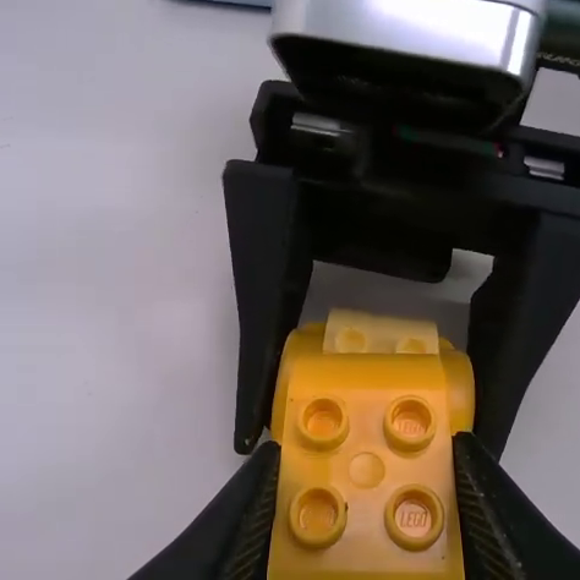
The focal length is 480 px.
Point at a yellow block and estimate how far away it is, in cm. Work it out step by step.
Pixel: (376, 393)
Edges: (282, 444), (451, 448)
Apparent size = sqrt((451 - 282)^2 + (448 - 444)^2) = 169 px
True size: about 3.0 cm
Depth = focal length * true size / apparent size = 480 * 3.0 / 169 = 8.5 cm
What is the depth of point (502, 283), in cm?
14.3
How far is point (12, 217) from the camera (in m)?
0.20
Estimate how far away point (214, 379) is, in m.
0.16
